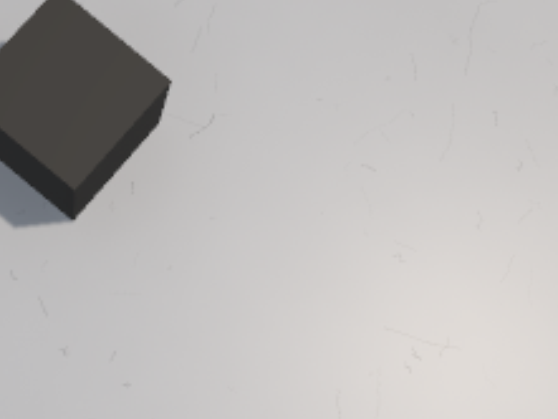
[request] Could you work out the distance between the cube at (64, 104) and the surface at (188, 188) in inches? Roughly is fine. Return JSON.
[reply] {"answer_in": 2}
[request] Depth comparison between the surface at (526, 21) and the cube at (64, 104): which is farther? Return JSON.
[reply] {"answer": "surface at (526, 21)"}
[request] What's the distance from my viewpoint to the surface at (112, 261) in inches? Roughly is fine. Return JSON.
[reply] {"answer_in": 12}
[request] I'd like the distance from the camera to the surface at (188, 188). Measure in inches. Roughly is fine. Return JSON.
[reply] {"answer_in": 13}
